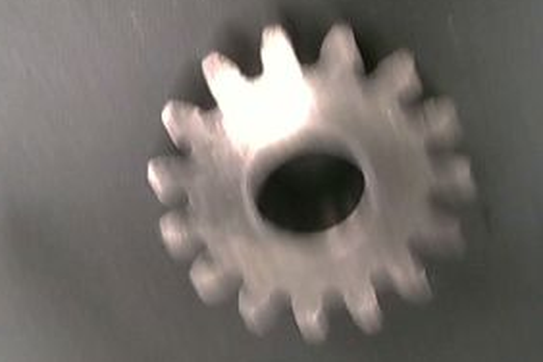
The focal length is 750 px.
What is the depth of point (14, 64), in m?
0.12
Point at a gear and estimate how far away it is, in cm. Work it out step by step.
Position in the image: (370, 122)
Endpoints: (275, 28), (339, 304)
Apparent size = sqrt((339 - 275)^2 + (304 - 28)^2) = 283 px
Actual size: about 3.7 cm
Distance = focal length * actual size / apparent size = 750 * 3.7 / 283 = 9.8 cm
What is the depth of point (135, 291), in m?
0.13
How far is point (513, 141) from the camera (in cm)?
11.7
